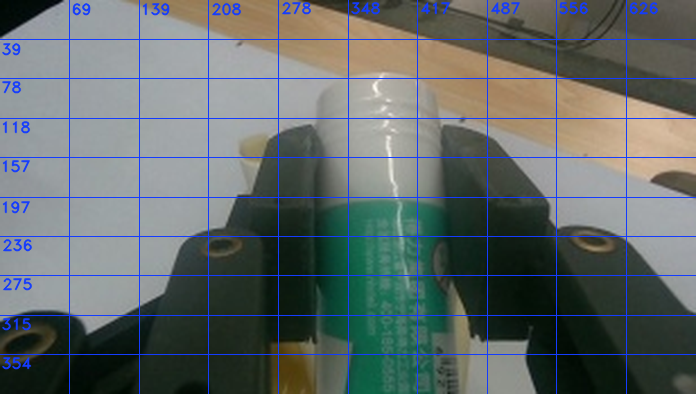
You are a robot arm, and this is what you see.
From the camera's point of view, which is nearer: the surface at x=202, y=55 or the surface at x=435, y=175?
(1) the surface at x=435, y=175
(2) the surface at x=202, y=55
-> (1) the surface at x=435, y=175
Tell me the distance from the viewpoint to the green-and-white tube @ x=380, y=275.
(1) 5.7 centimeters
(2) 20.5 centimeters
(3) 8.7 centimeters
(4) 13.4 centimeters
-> (3) 8.7 centimeters
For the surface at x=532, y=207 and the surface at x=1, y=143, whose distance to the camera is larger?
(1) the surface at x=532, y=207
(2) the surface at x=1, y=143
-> (2) the surface at x=1, y=143
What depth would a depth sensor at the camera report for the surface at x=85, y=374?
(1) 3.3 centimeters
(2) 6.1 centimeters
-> (2) 6.1 centimeters
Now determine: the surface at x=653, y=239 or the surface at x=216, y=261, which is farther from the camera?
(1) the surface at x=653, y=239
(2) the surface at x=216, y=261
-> (1) the surface at x=653, y=239
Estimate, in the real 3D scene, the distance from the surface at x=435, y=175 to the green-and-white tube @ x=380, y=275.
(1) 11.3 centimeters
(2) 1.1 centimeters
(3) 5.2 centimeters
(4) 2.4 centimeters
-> (4) 2.4 centimeters
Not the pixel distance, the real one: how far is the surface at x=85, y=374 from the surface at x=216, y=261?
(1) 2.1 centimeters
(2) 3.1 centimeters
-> (1) 2.1 centimeters
